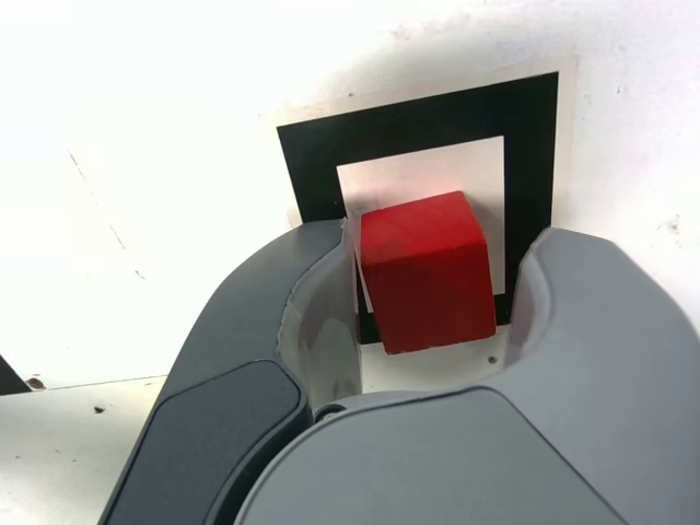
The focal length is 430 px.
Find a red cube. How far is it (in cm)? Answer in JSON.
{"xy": [423, 263], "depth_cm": 13.6}
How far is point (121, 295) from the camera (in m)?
0.194
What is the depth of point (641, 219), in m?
0.168
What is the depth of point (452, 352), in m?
0.207
